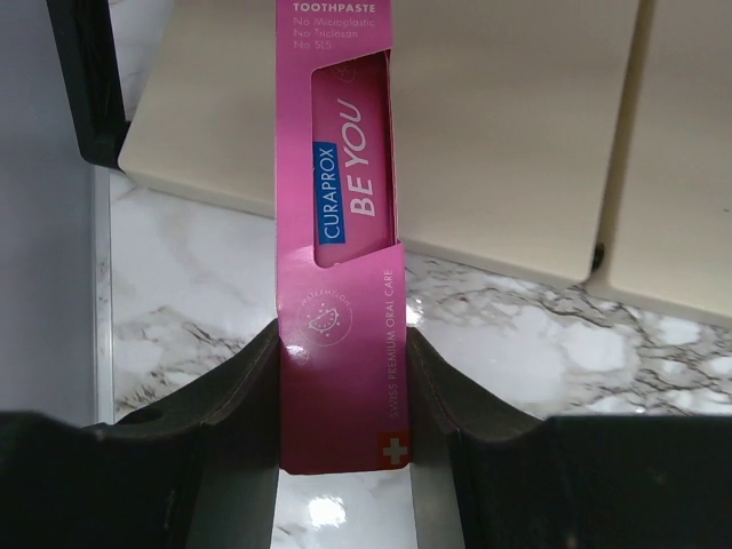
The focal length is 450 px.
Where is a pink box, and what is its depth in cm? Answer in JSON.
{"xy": [341, 294], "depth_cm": 12.3}
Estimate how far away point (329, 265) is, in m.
0.13
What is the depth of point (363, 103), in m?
0.14
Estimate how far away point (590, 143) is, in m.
0.21
